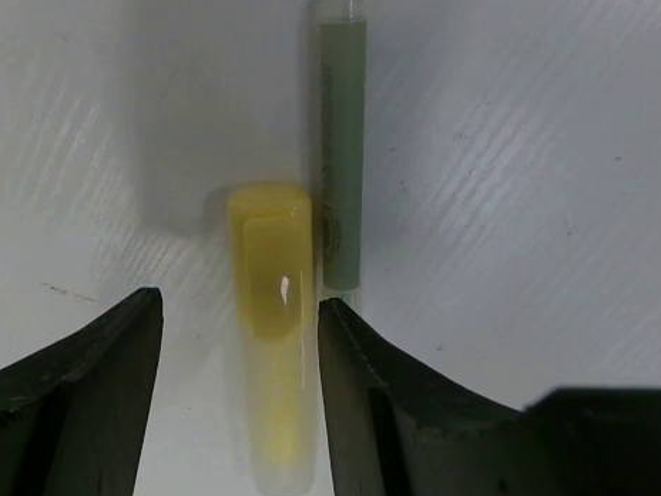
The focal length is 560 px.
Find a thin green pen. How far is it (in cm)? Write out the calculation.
Pixel: (344, 150)
Edges: (322, 153), (362, 152)
Apparent span = sqrt((362 - 322)**2 + (153 - 152)**2) = 40 px
True span ~ 1.1 cm
Distance = focal length * true span / apparent span = 560 * 1.1 / 40 = 15.4 cm
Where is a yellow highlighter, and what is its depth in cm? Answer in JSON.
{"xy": [274, 322], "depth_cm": 16.8}
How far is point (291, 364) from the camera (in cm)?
17.8
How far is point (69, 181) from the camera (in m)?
0.16
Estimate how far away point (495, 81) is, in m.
0.15
